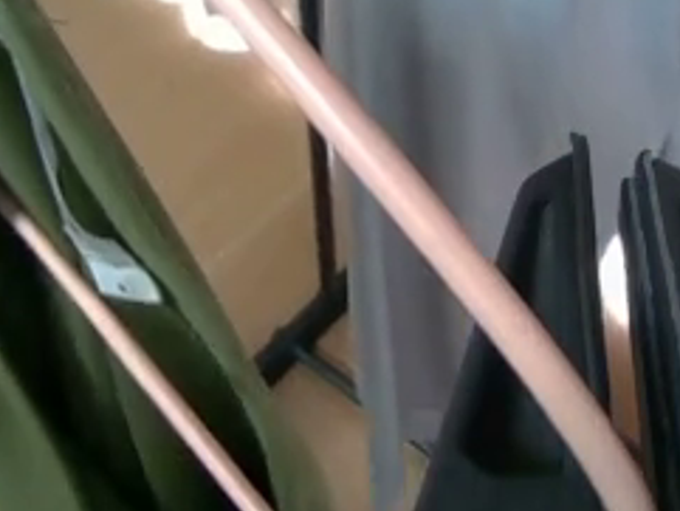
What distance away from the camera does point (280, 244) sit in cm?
130.1

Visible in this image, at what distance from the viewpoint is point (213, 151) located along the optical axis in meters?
1.377

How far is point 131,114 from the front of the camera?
1415 millimetres

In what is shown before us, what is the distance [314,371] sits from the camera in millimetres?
1219

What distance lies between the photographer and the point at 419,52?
478 mm

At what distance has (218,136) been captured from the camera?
1.387 meters

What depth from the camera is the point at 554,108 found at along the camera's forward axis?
0.510m

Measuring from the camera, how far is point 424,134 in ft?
1.733

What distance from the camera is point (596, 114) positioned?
522 millimetres

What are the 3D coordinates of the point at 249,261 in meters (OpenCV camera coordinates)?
(-0.112, 0.008, 1.291)

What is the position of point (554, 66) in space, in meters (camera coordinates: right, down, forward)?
(0.115, -0.101, 0.480)
